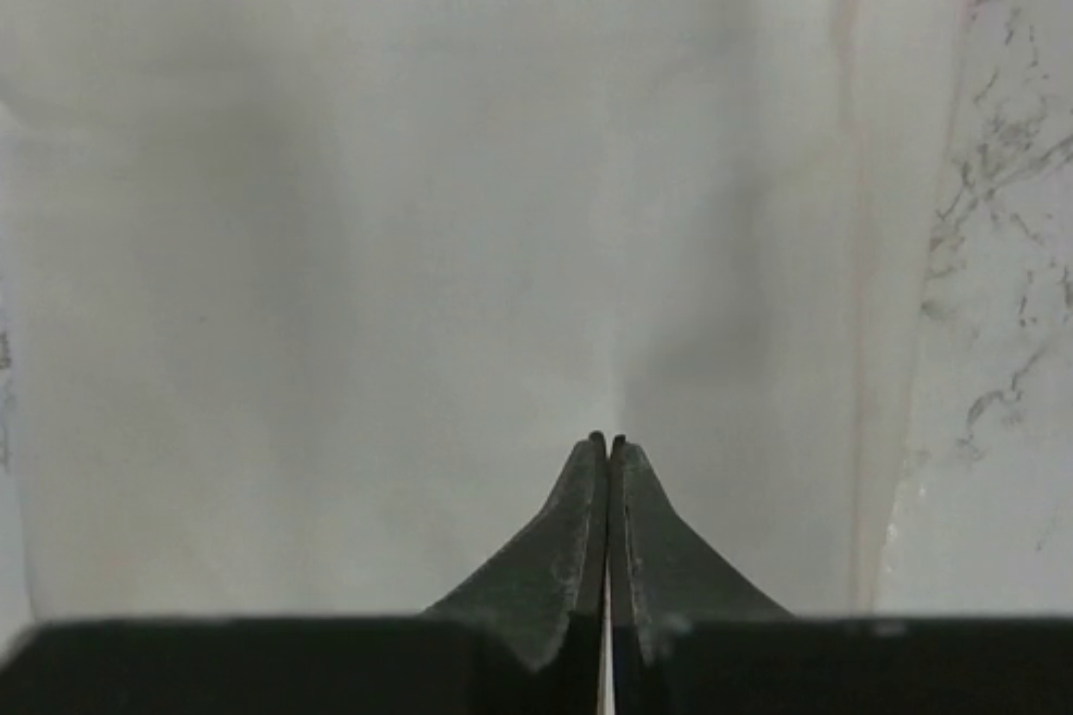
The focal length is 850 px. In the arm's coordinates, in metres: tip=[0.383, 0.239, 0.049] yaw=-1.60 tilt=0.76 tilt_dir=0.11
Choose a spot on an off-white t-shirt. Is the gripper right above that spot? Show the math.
Off-white t-shirt: at (433, 211)
Where the gripper would land: (628, 430)
Error right in the image ~ -0.038 m
Error up in the image ~ 0.045 m
Image right, in the arm's axes = (cos(yaw), sin(yaw)) = (cos(-1.60), sin(-1.60)) = (-0.029, -1.000)
Image up, in the arm's axes = (-sin(yaw), cos(yaw)) = (1.000, -0.029)
Move = error right * image right + error up * image up = -0.038 * (-0.029, -1.000) + 0.045 * (1.000, -0.029) = (0.046, 0.037) m
New position = tip + move = (0.383, 0.239) + (0.046, 0.037) = (0.429, 0.276) m
Distance to move = sqrt(0.046**2 + 0.037**2) = 0.059 m
Lined up (within 0.02 m)? 0.059 >= 0.02, so no
